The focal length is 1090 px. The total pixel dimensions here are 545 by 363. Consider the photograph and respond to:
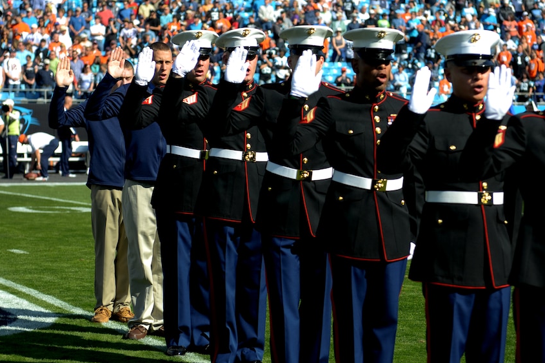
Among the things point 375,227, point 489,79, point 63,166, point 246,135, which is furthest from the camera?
point 63,166

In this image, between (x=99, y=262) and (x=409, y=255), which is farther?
(x=99, y=262)

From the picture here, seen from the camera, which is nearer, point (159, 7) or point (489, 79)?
point (489, 79)

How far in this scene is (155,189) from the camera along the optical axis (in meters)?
7.83

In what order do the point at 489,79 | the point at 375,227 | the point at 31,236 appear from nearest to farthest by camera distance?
the point at 489,79, the point at 375,227, the point at 31,236

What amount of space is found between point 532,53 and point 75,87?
516 inches

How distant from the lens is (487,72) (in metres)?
4.97

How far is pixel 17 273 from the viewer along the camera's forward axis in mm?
11521

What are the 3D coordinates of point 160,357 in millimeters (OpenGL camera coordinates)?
(-771, -1207, -7508)

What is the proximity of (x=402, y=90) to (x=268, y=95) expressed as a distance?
2294 cm

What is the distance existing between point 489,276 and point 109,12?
1062 inches

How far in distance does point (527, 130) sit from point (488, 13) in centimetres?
3070

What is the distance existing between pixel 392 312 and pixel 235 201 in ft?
6.39

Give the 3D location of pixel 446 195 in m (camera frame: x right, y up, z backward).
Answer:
(0.81, -0.06, -5.04)

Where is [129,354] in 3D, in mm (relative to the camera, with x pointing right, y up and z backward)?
(-996, -1206, -7645)

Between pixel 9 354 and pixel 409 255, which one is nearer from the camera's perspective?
pixel 409 255

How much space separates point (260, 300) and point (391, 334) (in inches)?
67.3

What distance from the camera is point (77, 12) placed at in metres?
30.1

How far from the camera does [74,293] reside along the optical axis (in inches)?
405

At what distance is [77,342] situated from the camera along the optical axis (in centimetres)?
810

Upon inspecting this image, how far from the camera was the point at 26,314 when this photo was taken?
30.2 ft

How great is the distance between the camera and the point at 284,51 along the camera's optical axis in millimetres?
29889

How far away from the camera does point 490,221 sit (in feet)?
16.5
